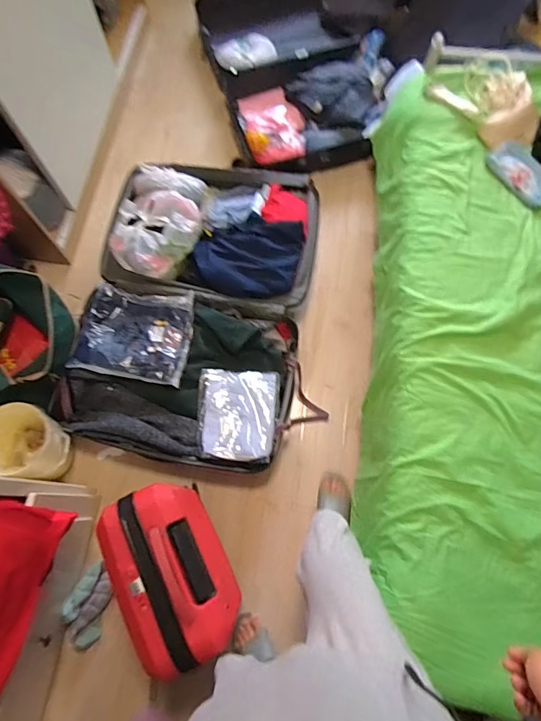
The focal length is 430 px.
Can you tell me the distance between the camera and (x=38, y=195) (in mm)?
1469

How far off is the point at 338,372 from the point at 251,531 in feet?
2.10

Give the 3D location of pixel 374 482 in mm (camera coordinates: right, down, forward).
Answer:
(274, 322, 1158)

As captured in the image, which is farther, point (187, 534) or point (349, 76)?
point (349, 76)

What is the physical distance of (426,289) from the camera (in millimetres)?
1242

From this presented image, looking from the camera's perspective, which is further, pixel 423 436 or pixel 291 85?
pixel 291 85

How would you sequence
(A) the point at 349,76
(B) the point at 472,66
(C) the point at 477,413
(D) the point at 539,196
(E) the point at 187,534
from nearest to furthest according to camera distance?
(E) the point at 187,534 → (C) the point at 477,413 → (D) the point at 539,196 → (B) the point at 472,66 → (A) the point at 349,76

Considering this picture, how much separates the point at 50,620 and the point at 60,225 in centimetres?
135.0

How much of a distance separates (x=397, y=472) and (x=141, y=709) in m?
1.09

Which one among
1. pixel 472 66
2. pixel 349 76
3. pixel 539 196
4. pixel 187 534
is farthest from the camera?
pixel 349 76

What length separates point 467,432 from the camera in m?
1.10

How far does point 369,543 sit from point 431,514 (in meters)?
0.17

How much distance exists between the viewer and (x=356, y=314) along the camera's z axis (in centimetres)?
168.0

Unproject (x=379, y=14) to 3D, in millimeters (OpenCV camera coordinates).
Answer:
(497, -1582, 1972)

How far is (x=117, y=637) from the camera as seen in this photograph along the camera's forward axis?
1384 mm

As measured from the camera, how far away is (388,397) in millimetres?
1206

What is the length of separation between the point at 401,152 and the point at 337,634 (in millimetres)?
1418

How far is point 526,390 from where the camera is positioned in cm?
113.8

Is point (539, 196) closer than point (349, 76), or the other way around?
point (539, 196)

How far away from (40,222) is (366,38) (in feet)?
5.25

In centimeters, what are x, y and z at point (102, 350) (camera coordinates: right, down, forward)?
(-56.9, -3.5, 145.6)

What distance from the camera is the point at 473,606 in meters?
0.97

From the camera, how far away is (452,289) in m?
1.26
